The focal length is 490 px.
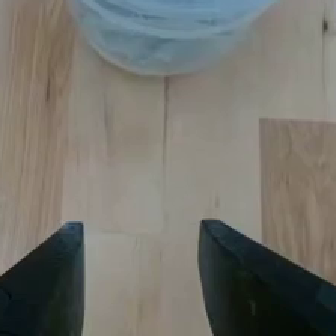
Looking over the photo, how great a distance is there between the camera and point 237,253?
3.50 inches

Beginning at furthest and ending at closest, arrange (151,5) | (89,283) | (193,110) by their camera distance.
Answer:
(193,110), (89,283), (151,5)

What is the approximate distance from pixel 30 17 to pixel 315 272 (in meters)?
0.173

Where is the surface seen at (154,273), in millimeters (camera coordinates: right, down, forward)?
(-6, 44, 208)

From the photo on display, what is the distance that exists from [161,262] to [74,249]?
0.125 meters

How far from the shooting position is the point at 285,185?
0.740 ft

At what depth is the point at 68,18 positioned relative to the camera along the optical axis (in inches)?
9.03

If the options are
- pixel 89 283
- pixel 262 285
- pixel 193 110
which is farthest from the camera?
pixel 193 110

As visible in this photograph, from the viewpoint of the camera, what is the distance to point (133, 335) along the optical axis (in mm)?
201

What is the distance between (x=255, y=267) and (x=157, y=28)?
10.2 cm

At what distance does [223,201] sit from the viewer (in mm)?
220

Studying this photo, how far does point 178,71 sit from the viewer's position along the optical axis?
8.64 inches

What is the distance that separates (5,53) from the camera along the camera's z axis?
22.1 centimetres

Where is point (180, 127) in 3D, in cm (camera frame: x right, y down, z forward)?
(0.5, -1.9, 22.5)

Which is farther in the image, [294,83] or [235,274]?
[294,83]

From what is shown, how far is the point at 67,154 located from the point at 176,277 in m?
0.072

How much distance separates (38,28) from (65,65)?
0.024 meters

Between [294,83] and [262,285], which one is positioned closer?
[262,285]

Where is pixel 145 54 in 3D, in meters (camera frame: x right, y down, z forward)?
(-0.010, -0.045, 0.195)

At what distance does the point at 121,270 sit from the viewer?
0.206 meters

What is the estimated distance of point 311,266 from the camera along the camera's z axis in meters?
0.219

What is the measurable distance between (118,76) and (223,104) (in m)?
0.051

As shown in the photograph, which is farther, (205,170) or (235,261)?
(205,170)
